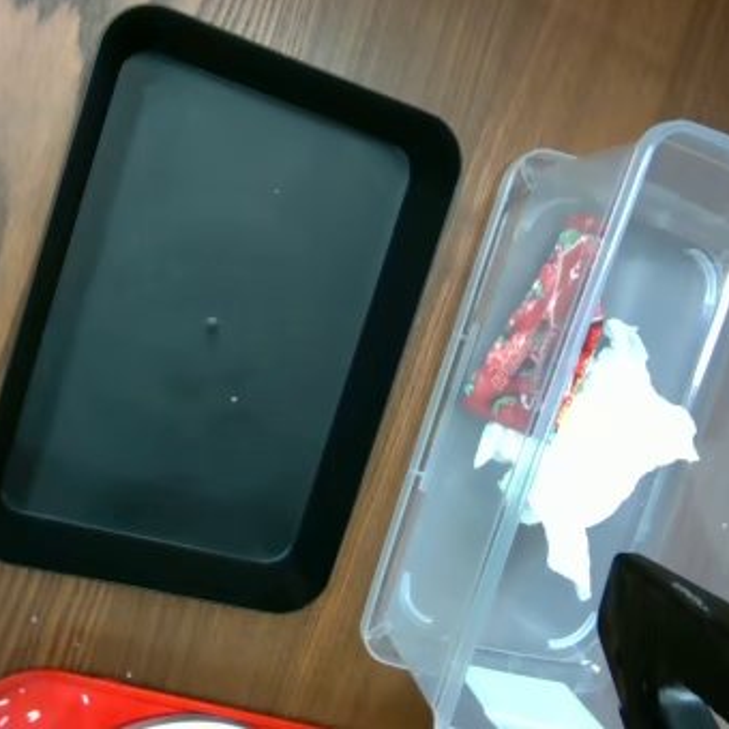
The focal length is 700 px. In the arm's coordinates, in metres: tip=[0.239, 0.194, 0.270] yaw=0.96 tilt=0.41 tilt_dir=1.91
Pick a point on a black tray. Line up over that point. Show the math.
Black tray: at (204, 301)
Going straight down, the gripper lands at: (138, 344)
Offset right in the picture ≈ 0.036 m
Offset up in the picture ≈ 0.022 m
Picture right, in the arm's axes = (cos(yaw), sin(yaw)) = (cos(0.96), sin(0.96)) = (0.574, 0.819)
Picture up, in the arm's axes = (-sin(yaw), cos(yaw)) = (-0.819, 0.574)
Move = offset right * picture right + offset up * picture up = 0.036 * (0.574, 0.819) + 0.022 * (-0.819, 0.574) = (0.003, 0.042) m
Target = tip + move = (0.239, 0.194) + (0.003, 0.042) = (0.242, 0.236) m
Distance to move = sqrt(0.003^2 + 0.042^2) = 0.042 m
Lined up before the move (within 0.02 m)? 0.042 >= 0.02, so no
